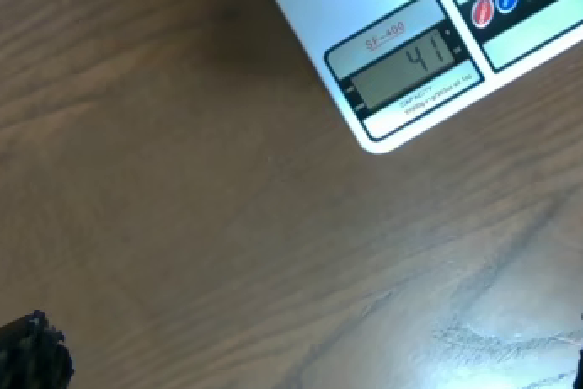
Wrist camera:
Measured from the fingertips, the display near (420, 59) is 0.215 m away.
